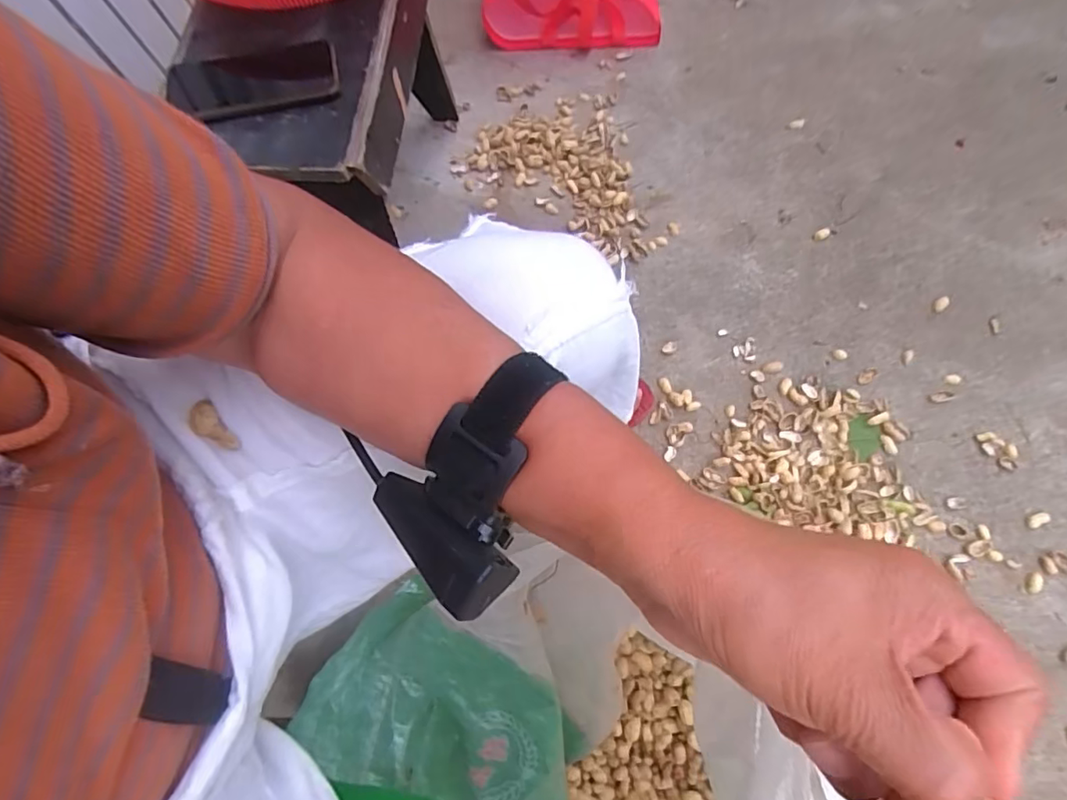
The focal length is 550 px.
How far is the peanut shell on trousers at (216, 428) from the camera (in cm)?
29.0
